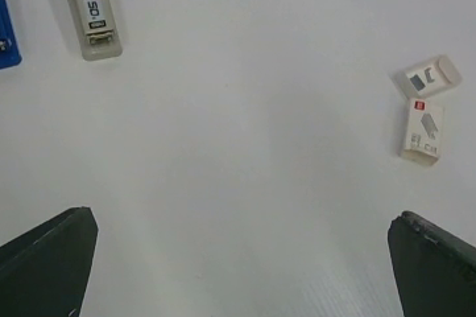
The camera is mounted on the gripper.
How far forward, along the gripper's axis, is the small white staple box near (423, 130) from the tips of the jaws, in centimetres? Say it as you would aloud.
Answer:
twenty-two centimetres
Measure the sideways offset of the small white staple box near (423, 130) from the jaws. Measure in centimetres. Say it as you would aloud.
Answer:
right by fifteen centimetres
